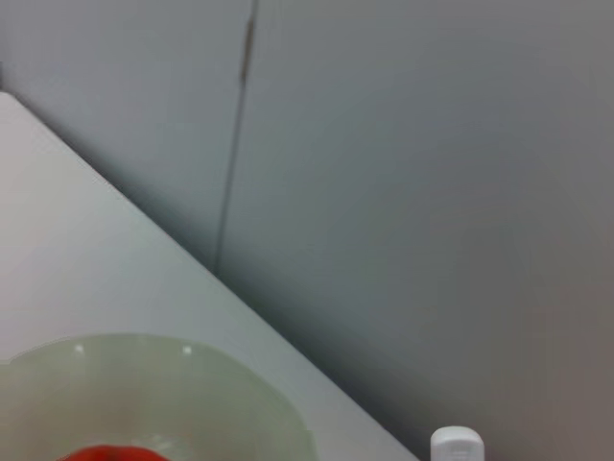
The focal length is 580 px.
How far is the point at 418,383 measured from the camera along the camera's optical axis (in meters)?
0.44

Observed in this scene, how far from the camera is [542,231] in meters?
0.34

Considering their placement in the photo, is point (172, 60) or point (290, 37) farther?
point (172, 60)

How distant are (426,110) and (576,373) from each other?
183 mm

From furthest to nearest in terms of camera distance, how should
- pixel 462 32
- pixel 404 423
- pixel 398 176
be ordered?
pixel 404 423, pixel 398 176, pixel 462 32

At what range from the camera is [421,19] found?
0.34m

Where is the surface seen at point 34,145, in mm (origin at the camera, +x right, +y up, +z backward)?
(-299, 93, -629)

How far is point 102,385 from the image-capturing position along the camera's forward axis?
0.35 metres

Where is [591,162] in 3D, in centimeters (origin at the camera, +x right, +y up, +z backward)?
(14.6, 3.6, -30.9)

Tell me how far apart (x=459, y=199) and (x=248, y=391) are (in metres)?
0.18

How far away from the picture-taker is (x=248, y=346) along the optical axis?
45.5 centimetres

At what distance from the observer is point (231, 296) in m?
0.50

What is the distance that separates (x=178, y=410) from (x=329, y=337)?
160mm

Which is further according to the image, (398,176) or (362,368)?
(362,368)

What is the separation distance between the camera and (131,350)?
357 millimetres

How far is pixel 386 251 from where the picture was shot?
41.8 centimetres

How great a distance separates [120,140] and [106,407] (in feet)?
1.08

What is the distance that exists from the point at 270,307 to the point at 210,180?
0.419 feet

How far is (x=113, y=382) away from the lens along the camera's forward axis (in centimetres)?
35.3

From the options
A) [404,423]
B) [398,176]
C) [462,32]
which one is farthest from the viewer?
[404,423]

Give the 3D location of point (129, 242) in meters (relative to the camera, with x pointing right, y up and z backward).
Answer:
(-0.167, -0.010, -0.530)

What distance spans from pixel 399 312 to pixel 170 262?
214 mm

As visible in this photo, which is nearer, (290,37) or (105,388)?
(105,388)
